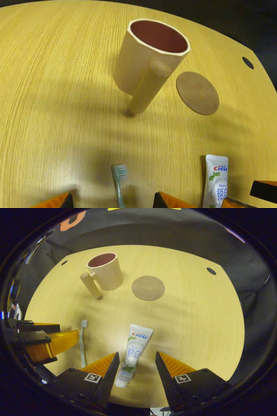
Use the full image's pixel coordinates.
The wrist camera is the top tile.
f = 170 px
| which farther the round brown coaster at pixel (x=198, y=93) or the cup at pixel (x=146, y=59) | the round brown coaster |
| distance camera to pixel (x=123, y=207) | 15 cm |
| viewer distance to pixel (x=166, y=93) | 26 cm |
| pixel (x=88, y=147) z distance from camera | 18 cm |
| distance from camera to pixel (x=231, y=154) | 25 cm |
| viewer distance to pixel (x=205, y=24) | 45 cm |
